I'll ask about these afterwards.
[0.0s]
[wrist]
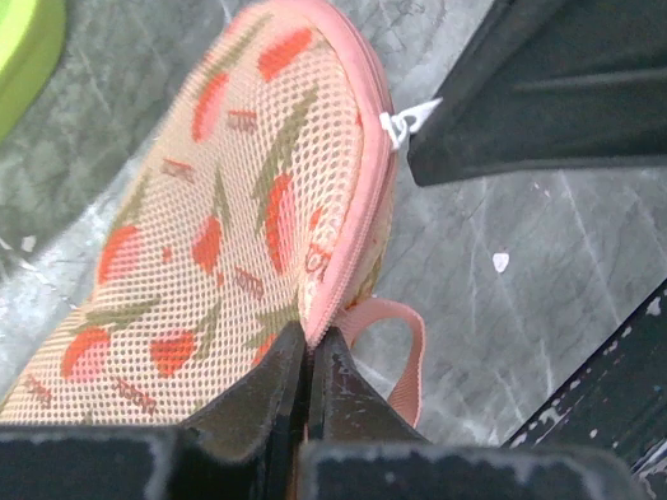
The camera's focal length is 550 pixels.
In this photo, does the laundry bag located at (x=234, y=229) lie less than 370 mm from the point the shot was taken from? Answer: Yes
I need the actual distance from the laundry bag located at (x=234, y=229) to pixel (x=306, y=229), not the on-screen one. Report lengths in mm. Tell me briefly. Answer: Around 51 mm, point to point.
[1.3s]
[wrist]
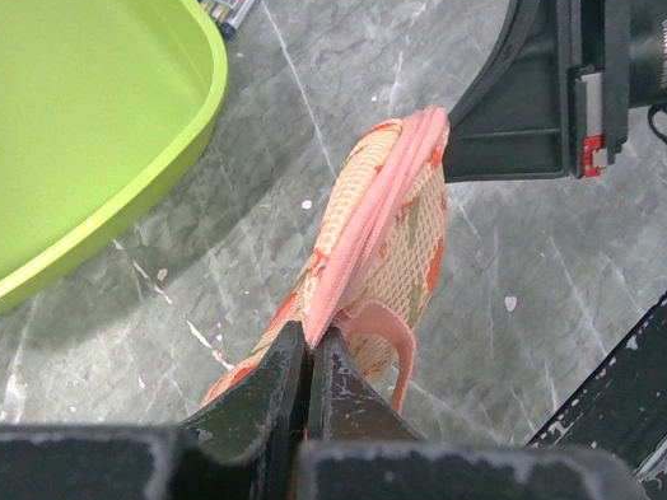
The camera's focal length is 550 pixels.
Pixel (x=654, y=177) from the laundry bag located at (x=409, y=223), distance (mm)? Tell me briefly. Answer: I'd say 330 mm.
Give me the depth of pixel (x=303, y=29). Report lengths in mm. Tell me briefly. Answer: Maybe 432 mm.
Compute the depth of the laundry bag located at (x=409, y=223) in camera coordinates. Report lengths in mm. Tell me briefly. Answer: It's 165 mm away.
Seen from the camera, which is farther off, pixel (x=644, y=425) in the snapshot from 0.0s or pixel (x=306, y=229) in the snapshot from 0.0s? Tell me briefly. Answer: It would be pixel (x=644, y=425) in the snapshot from 0.0s.
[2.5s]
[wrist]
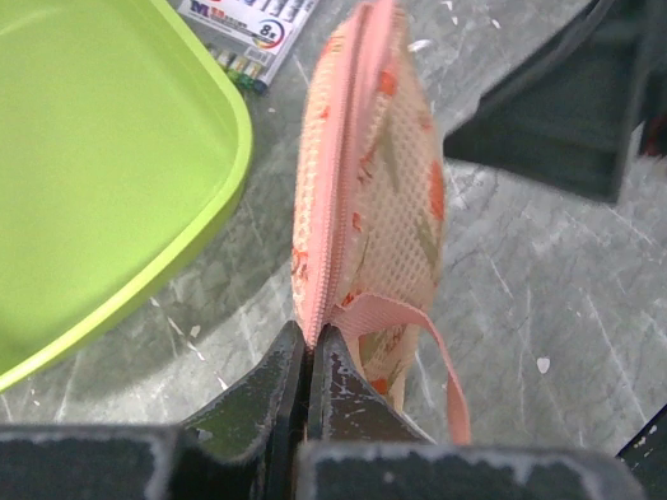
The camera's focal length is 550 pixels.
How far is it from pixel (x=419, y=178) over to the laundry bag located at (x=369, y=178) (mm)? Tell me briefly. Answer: About 26 mm.
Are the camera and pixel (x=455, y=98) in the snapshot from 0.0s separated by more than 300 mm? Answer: No
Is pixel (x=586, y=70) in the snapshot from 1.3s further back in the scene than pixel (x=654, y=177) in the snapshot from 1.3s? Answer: No
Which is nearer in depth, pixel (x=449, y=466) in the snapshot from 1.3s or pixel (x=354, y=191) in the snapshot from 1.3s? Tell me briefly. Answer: Should be pixel (x=449, y=466) in the snapshot from 1.3s.
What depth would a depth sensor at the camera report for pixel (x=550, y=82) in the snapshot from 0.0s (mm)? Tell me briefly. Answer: Looks like 126 mm.
